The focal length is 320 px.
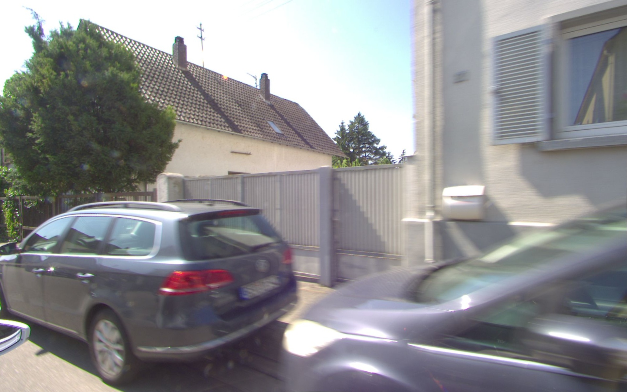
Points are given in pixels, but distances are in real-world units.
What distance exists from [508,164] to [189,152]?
12522 mm

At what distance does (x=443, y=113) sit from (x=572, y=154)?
1411 millimetres

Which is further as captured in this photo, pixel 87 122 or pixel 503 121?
pixel 87 122

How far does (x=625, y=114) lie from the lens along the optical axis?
11.0 ft

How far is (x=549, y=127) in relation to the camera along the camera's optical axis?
3.41 m

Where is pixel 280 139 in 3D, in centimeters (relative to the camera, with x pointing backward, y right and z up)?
(-1789, -185, 337)

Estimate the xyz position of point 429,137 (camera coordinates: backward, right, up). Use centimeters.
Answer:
(-412, 149, 80)

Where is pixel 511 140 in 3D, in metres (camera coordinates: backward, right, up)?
(-3.56, 2.19, 0.66)

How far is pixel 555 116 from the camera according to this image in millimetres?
3397

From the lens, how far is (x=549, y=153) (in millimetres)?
3455

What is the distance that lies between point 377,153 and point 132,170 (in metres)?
72.0

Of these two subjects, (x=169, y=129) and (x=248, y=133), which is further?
(x=248, y=133)

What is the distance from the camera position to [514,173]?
12.0 ft

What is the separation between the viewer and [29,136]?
9133 millimetres

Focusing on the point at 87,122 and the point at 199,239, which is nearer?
the point at 199,239

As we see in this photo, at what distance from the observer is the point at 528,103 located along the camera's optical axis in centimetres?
347

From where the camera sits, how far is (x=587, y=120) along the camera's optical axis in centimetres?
355

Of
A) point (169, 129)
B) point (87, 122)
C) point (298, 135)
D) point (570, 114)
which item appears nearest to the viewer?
point (570, 114)

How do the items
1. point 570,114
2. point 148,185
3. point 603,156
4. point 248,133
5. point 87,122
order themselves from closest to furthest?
point 603,156, point 570,114, point 87,122, point 148,185, point 248,133

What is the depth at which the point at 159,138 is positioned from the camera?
9.84 metres

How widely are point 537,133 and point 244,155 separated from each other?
14.0 metres

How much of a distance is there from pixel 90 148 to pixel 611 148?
36.2ft

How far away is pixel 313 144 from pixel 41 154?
14243 millimetres
